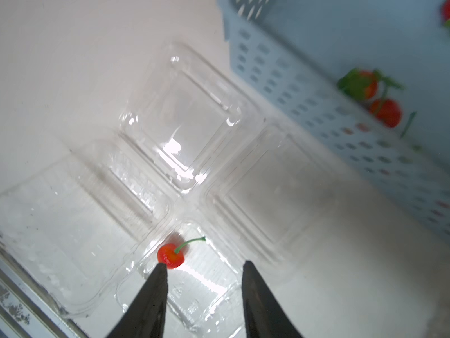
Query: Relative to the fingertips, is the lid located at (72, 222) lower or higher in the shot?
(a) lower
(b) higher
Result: b
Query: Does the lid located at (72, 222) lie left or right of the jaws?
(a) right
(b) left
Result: b
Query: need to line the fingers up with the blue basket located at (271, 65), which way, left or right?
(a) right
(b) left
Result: a
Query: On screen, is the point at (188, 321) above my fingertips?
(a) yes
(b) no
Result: b
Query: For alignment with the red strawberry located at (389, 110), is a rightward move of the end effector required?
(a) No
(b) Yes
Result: b
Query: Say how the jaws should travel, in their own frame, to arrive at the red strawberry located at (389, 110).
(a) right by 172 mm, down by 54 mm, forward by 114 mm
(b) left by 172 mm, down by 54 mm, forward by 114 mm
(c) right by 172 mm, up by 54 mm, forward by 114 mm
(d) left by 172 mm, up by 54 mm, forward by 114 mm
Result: c
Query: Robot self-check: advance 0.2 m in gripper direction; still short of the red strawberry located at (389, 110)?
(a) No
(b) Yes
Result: a
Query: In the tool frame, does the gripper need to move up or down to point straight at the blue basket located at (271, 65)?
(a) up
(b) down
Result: a
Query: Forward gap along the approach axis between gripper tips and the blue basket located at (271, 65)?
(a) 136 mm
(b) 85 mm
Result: b
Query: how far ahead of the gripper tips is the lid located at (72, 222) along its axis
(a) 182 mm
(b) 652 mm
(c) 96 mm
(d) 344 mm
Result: c
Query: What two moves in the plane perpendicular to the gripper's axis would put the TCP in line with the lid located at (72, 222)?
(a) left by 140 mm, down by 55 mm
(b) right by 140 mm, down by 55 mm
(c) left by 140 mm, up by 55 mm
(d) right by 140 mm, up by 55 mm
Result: a
